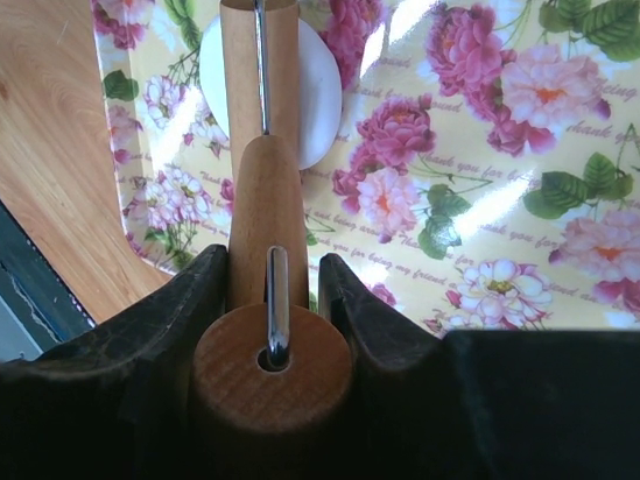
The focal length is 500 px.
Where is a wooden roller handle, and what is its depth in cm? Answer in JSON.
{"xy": [267, 223], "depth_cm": 13.8}
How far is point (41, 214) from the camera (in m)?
0.425
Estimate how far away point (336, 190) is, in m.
0.247
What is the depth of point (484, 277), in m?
0.221
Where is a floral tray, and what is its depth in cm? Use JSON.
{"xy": [558, 49], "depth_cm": 17.5}
